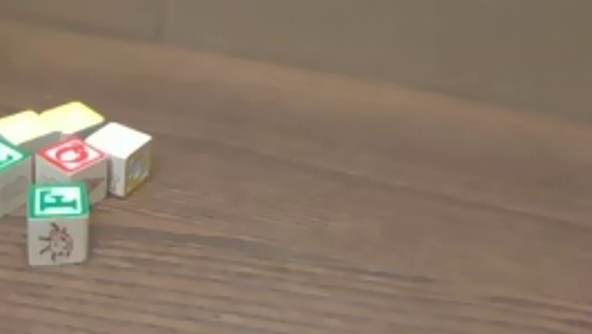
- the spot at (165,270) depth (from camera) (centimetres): 39.4
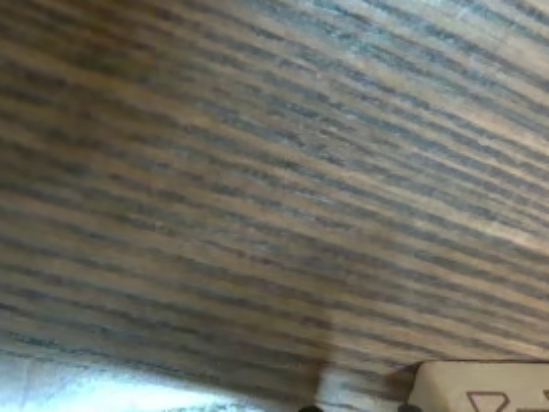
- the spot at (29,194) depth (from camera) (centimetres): 8.2
